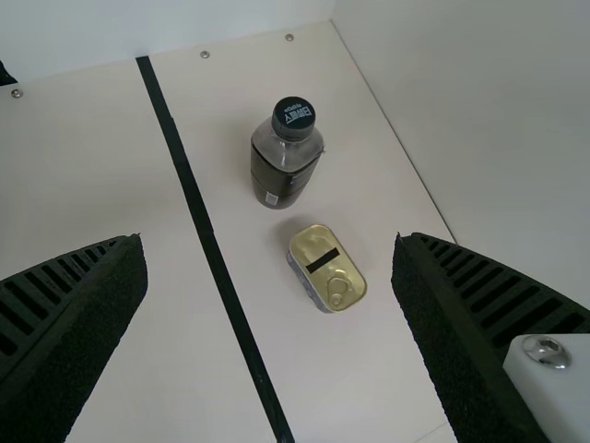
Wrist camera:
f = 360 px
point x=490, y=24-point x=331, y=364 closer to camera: point x=490, y=24
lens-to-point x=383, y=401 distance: 41 cm
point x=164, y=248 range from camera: 44 cm
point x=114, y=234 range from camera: 43 cm
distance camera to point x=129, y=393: 38 cm
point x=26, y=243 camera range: 42 cm
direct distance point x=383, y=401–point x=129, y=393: 28 cm
